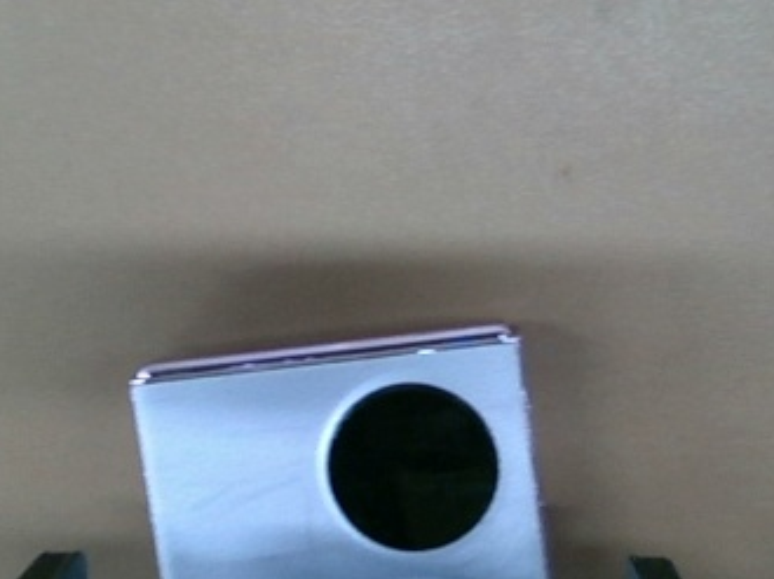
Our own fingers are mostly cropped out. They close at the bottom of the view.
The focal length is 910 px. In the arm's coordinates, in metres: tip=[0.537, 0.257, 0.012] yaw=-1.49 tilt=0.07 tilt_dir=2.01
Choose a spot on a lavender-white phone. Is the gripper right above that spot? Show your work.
Lavender-white phone: at (350, 563)
Going straight down, the gripper lands at: (362, 560)
Offset right in the image ≈ -0.002 m
Offset up in the image ≈ -0.001 m
Image right, in the arm's axes = (cos(yaw), sin(yaw)) = (cos(-1.49), sin(-1.49)) = (0.081, -0.997)
Image up, in the arm's axes = (-sin(yaw), cos(yaw)) = (0.997, 0.081)
Move = offset right × image right + offset up × image up = -0.002 × (0.081, -0.997) + (-0.001) × (0.997, 0.081) = (-0.001, 0.002) m
Goal = tip + move = (0.537, 0.257) + (-0.001, 0.002) = (0.536, 0.259) m
Distance to move = √((-0.001)² + 0.002²) = 0.002 m
Lined up (within 0.02 m)? 0.002 < 0.02, so yes
